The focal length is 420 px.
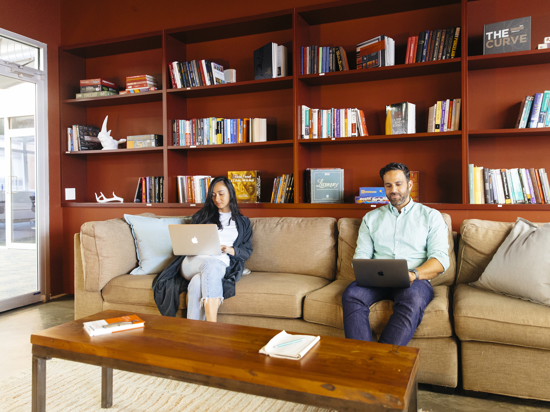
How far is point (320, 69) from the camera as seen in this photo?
3.15m

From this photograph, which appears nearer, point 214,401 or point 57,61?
point 214,401

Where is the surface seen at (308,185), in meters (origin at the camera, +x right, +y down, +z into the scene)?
(0.25, -0.16, 3.23)

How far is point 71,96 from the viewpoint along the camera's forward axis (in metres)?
3.97

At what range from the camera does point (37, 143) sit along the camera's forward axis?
3.69 m

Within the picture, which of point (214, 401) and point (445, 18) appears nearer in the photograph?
point (214, 401)

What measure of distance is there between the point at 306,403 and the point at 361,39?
2823mm

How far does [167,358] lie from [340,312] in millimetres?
1055

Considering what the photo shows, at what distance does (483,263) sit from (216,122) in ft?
7.16

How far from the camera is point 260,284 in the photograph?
8.06ft

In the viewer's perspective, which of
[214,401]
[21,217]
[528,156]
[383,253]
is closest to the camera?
[214,401]

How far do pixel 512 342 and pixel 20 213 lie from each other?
3703mm

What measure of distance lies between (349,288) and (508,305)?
72cm

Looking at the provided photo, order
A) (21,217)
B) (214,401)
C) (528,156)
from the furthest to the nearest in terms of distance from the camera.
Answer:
(21,217)
(528,156)
(214,401)

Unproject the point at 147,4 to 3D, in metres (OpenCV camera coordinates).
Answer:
(-1.16, -1.83, 3.80)

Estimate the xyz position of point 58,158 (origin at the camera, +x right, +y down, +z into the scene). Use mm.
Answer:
(-2008, -441, 3866)

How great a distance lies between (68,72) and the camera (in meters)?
3.95

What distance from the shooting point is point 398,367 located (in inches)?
50.1

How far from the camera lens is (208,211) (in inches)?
111

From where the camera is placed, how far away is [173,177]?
11.8ft

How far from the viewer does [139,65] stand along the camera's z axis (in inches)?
156

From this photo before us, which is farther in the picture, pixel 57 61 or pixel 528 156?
pixel 57 61

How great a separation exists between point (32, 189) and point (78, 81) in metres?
1.15
